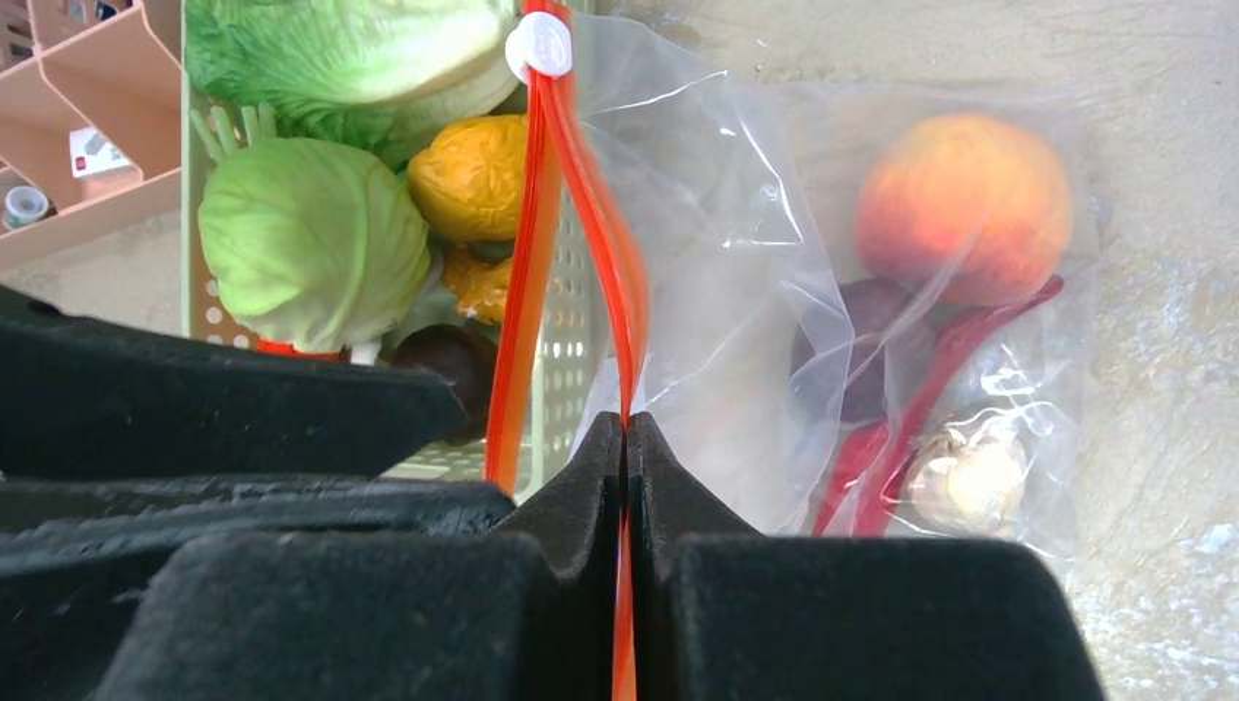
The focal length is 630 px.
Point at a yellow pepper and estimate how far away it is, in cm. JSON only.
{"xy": [468, 175], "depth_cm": 30.6}
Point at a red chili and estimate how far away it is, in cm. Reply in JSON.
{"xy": [934, 389], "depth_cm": 29.3}
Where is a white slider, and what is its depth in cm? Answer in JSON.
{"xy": [538, 48], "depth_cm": 15.1}
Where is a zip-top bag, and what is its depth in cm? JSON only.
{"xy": [731, 249], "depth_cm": 32.5}
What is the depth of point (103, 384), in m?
0.117
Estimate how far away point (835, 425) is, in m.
0.304
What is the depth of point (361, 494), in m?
0.094
